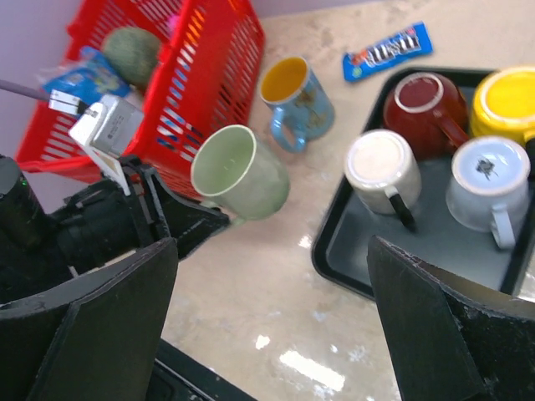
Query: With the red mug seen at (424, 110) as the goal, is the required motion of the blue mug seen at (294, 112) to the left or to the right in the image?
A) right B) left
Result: A) right
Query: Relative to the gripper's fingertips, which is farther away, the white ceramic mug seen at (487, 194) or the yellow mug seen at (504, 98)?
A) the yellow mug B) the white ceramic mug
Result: A) the yellow mug
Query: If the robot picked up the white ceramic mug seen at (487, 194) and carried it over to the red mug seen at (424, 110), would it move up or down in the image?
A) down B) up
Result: B) up
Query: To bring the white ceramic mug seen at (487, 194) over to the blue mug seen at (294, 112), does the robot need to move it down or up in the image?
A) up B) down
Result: A) up
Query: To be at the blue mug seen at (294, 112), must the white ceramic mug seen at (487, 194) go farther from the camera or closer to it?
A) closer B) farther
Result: B) farther
